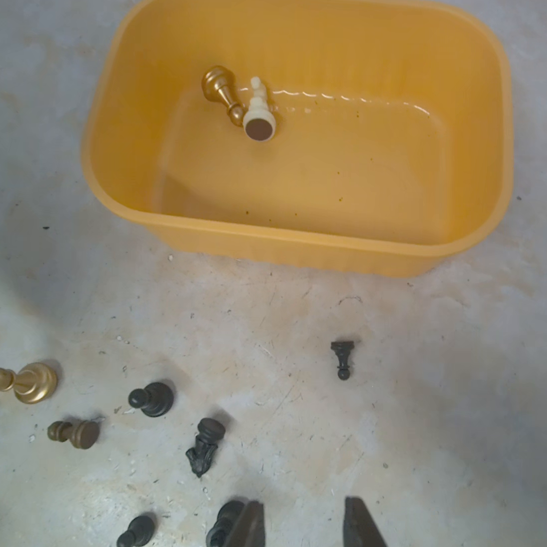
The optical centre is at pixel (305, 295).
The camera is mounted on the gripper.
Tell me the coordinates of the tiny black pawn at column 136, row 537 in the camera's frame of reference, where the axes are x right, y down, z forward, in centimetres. -9.6, 12.2, 19.1
